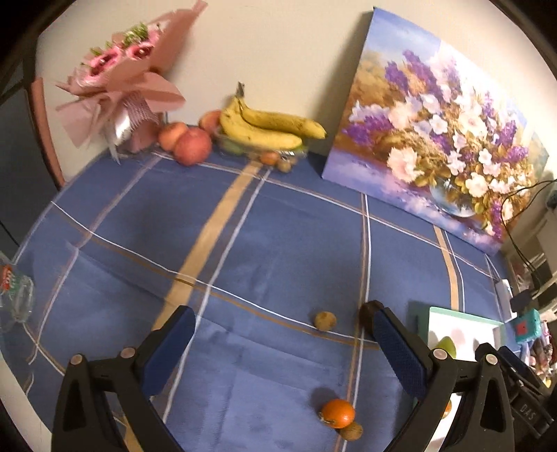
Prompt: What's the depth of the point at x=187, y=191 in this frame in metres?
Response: Approximately 0.332m.

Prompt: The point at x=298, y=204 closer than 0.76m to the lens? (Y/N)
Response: Y

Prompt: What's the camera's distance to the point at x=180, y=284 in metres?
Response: 0.240m.

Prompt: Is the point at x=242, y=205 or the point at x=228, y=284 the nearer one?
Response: The point at x=228, y=284 is closest.

